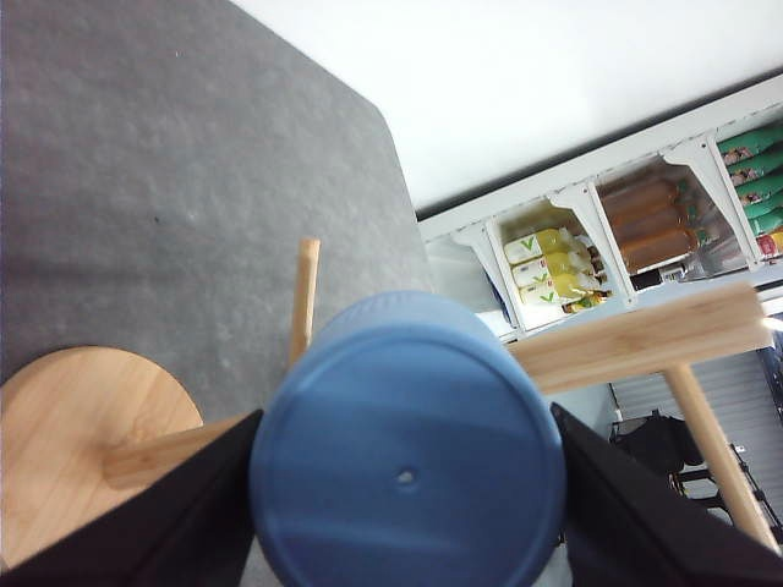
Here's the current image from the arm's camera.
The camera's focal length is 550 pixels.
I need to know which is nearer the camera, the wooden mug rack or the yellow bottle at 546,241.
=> The wooden mug rack.
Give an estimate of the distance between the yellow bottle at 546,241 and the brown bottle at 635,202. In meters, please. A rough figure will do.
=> About 0.29 m.
